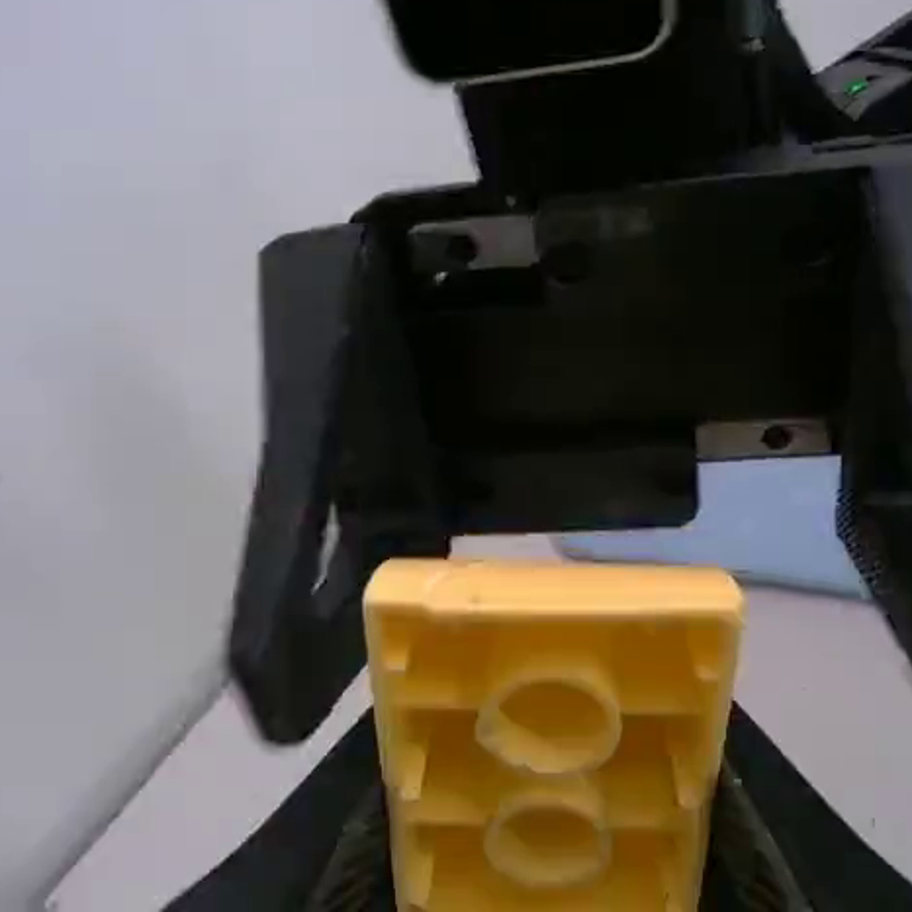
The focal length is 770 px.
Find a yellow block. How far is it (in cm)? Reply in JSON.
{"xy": [554, 697], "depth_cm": 6.9}
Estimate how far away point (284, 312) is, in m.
0.112
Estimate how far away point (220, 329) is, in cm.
49.1
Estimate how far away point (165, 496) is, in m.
0.458
